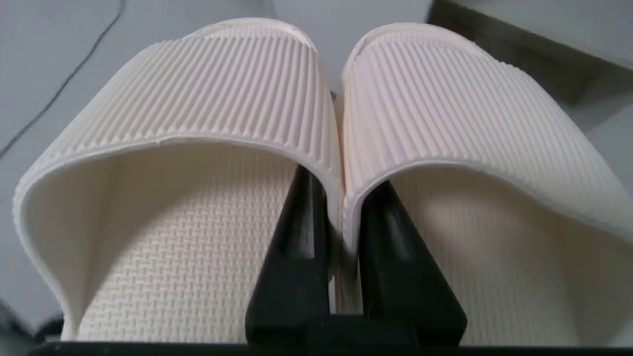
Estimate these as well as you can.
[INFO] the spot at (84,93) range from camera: 92.0 centimetres.
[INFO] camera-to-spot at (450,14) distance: 43.4 centimetres.
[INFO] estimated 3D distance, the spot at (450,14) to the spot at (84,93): 97.4 centimetres.
